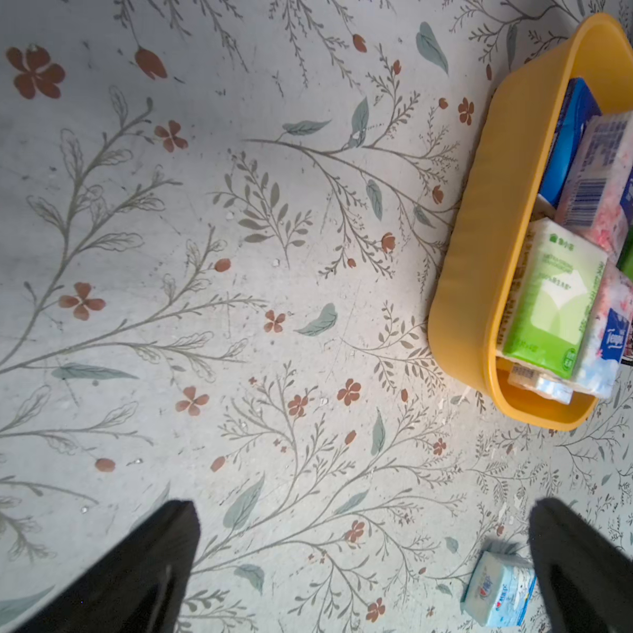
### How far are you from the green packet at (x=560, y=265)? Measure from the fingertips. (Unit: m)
approximately 0.161 m

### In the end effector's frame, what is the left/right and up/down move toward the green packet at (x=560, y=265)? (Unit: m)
right: 0.107 m, up: 0.026 m

